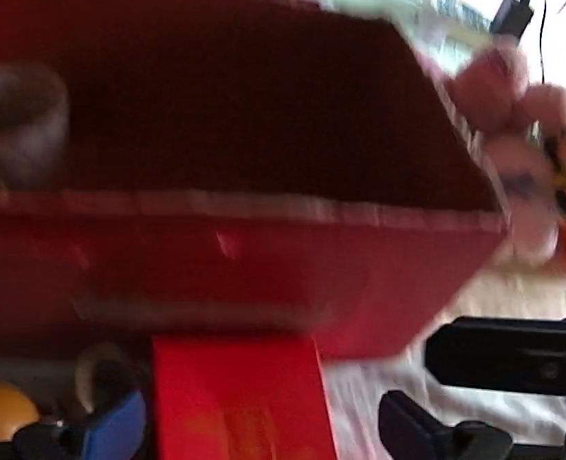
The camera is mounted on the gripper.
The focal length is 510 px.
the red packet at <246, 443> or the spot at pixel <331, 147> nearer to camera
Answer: red packet at <246, 443>
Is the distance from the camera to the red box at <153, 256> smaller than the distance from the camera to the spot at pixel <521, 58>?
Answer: yes
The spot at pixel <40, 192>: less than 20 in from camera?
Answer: yes
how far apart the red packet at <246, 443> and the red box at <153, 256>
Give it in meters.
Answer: 0.088
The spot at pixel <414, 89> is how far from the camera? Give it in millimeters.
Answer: 288
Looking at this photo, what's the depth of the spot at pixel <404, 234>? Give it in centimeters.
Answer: 19.6
